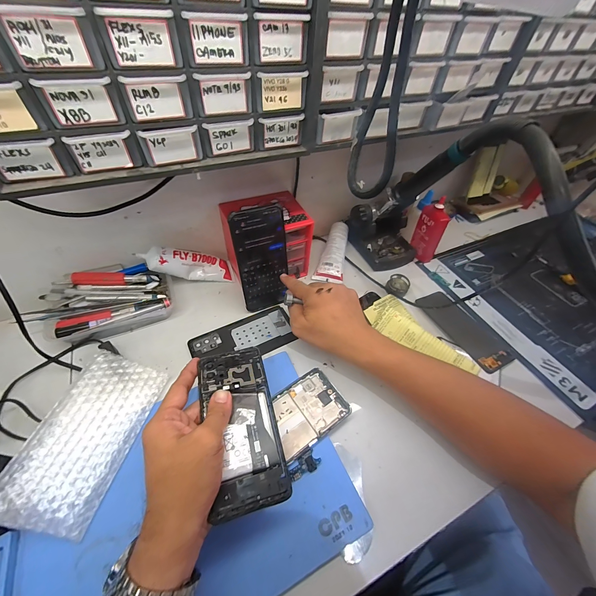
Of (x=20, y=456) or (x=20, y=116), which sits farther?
(x=20, y=456)

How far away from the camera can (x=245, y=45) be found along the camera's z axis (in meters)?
0.228

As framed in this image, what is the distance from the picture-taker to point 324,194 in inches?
21.93

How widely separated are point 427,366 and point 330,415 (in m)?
0.132

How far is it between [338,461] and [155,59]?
1.367 ft

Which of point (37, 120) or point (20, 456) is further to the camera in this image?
point (20, 456)

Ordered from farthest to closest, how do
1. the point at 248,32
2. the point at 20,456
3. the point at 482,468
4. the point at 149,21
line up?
the point at 482,468 → the point at 20,456 → the point at 248,32 → the point at 149,21

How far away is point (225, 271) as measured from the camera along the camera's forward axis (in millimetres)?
486

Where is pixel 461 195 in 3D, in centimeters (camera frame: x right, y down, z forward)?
(40.3, -25.2, 67.3)

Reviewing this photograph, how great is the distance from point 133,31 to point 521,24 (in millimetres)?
419

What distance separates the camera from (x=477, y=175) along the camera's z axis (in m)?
0.634

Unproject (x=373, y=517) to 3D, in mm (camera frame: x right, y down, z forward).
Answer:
(81, 236, 294)

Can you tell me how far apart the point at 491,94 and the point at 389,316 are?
13.08 inches

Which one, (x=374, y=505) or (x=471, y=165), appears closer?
(x=374, y=505)

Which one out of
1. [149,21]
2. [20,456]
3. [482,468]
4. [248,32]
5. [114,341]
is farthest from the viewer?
[114,341]

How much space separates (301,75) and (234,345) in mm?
335

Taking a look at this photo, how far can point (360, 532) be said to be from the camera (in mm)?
275

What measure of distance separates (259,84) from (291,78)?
0.102 feet

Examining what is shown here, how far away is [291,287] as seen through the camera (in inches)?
15.61

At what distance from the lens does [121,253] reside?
431mm

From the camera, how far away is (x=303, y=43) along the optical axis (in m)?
0.244

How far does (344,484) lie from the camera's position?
11.80 inches

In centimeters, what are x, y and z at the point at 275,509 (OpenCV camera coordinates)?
(-2.4, 21.9, 28.2)
